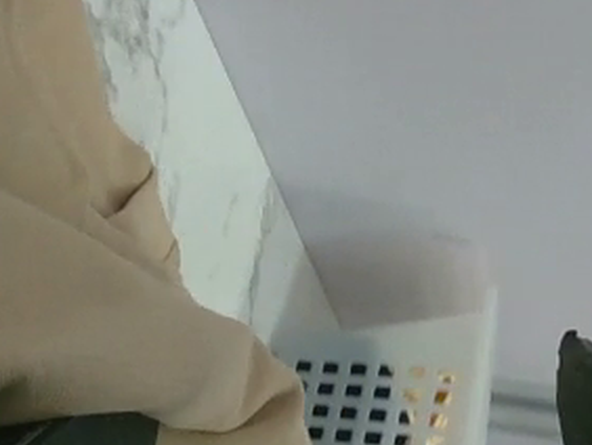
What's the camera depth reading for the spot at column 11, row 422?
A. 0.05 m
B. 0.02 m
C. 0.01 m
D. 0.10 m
D
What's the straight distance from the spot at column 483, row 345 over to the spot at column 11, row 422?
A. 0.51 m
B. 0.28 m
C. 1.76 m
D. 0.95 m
B
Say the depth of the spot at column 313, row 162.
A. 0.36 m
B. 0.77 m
A
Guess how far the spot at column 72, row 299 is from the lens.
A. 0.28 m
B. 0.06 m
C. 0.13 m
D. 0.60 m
C
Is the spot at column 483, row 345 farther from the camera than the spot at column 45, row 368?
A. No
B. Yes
B
